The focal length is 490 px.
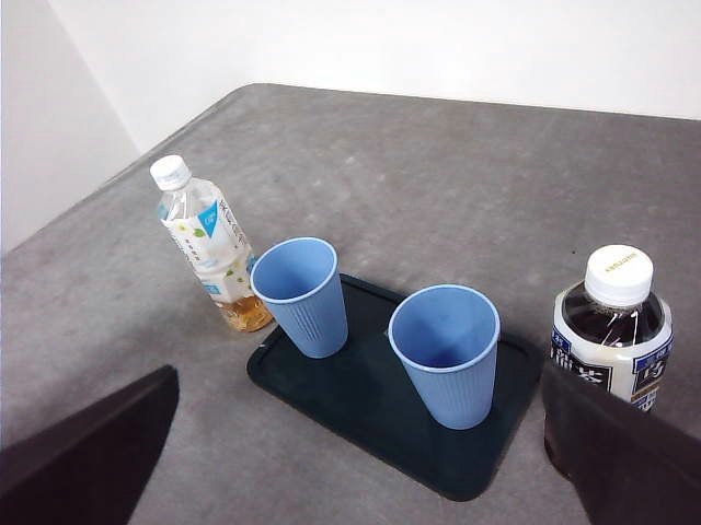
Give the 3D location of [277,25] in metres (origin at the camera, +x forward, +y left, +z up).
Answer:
(0.845, 0.139, 0.402)

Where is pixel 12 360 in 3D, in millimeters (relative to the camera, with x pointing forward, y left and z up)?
(594, 416, -120)

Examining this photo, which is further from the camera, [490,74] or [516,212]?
[490,74]

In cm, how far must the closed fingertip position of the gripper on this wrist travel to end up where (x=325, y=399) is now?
34.2

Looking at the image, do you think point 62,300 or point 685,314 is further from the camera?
point 62,300

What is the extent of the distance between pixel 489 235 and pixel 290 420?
0.949 ft

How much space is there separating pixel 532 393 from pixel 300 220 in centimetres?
36.7

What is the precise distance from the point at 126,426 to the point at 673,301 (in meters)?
0.47

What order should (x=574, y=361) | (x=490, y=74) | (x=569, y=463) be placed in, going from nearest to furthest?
(x=569, y=463)
(x=574, y=361)
(x=490, y=74)

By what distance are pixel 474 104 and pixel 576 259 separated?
1.150ft

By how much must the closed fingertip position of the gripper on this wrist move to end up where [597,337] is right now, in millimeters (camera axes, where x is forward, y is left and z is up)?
(138, -124, -11)

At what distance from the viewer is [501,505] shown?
355 millimetres

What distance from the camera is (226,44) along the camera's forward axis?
3.062ft

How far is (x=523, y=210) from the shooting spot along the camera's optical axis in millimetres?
568

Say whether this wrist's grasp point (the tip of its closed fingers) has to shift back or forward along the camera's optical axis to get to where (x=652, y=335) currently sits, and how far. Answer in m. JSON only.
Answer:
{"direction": "forward", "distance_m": 0.133}

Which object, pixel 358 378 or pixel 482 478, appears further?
pixel 358 378

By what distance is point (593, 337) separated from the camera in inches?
10.31

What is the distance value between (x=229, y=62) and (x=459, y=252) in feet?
2.20

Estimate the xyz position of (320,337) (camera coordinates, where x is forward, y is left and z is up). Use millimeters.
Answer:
(458, 36, -71)

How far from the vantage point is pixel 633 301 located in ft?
0.81

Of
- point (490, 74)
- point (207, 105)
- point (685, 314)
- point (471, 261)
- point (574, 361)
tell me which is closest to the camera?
point (574, 361)

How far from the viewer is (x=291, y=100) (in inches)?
36.17

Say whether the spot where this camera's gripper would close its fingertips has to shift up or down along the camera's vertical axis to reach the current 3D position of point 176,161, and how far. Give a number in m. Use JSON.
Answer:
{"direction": "up", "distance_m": 0.114}

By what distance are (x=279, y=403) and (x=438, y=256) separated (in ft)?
0.75

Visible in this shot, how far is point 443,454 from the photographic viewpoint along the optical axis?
1.277ft

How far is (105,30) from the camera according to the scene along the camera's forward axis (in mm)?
1063

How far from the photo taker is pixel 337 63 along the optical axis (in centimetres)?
83.5
